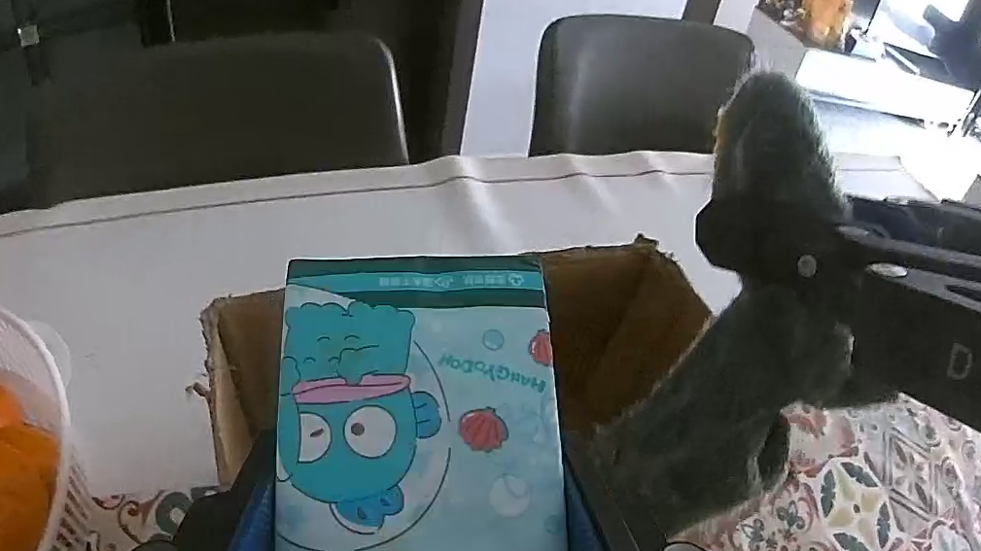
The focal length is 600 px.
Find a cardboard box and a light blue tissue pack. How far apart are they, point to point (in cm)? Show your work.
Cardboard box: at (627, 310), depth ≈ 33.0 cm
Light blue tissue pack: at (422, 476), depth ≈ 9.7 cm
Difference across the image ≈ 12.2 cm
Depth difference = 33.0 − 9.7 = 23.3 cm
Total distance = √(difference across the image² + depth difference²) = √(12.2² + 23.3²) = 26.3 cm
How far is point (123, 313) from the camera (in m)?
0.42
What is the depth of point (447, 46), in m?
1.41
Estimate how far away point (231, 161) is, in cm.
52.9
